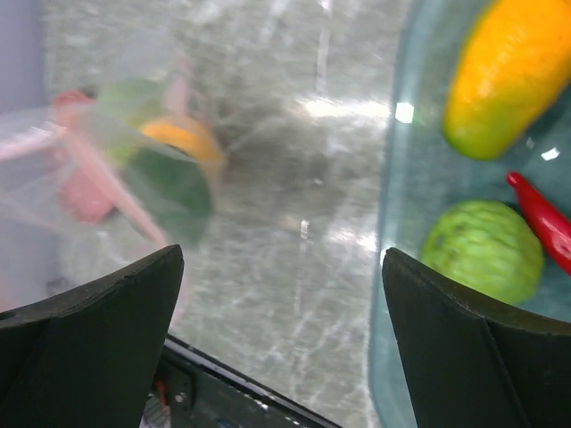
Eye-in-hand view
Q1. Tell me how far into the scene the spot at (x=246, y=254) sits, measured from the camera.
A1. 402 mm.

Q2. Tell me how far into the scene the spot at (x=149, y=48) sits, measured from the camera.
A2. 432 mm.

Q3. Tell me how far into the scene the spot at (x=508, y=185) sits, measured from the camera.
A3. 259 mm.

Q4. Tell me how far into the scene the spot at (x=98, y=322) sits, measured from the camera.
A4. 87 mm.

Q5. Tell me how far into the scene the spot at (x=321, y=147) sits, measured from the camera.
A5. 333 mm.

